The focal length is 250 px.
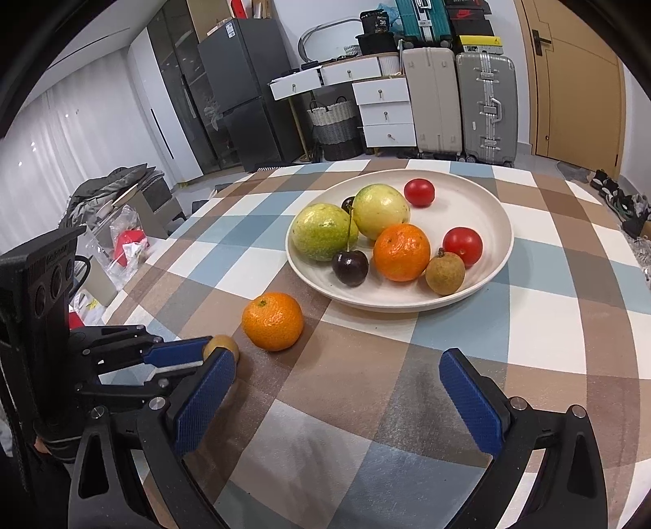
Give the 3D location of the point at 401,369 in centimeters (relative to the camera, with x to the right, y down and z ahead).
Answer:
(3.8, 5.2, 13.7)

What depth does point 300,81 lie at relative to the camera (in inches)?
49.09

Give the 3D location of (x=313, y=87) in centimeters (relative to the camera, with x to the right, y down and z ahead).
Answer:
(-15.4, -127.0, 126.2)

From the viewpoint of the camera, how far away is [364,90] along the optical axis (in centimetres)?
119.1

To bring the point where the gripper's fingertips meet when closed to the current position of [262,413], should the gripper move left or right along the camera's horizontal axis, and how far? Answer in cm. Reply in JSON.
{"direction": "left", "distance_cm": 4.8}

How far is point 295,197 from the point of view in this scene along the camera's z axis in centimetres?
33.4

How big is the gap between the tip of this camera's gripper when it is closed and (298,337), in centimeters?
4.1

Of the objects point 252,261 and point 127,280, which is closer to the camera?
point 252,261

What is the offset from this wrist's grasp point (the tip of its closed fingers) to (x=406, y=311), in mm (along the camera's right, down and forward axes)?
(39, -20, 12)

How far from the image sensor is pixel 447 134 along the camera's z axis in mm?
1208

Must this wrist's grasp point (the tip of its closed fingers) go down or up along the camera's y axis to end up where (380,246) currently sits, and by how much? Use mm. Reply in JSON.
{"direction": "up", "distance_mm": 61}

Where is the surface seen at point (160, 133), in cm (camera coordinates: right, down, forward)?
(-222.4, -186.4, 211.7)

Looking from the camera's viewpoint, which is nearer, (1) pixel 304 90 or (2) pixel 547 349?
(2) pixel 547 349

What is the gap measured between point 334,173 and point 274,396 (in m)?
0.331

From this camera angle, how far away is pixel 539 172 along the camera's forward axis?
43.06 inches

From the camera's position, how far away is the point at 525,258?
0.167 metres

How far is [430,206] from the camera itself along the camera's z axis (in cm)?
23.7

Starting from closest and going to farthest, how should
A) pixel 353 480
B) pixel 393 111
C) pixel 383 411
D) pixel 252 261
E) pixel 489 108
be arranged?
pixel 353 480 < pixel 383 411 < pixel 252 261 < pixel 489 108 < pixel 393 111

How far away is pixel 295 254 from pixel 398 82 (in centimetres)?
148.7

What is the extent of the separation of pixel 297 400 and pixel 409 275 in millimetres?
107

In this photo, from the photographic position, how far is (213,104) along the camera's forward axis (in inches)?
66.81

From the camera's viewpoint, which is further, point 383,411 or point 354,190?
point 354,190

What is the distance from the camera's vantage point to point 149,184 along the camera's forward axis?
1208mm

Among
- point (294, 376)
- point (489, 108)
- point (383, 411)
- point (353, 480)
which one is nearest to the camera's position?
point (353, 480)

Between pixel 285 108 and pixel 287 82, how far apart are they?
32.5 centimetres

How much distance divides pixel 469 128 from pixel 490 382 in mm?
1553
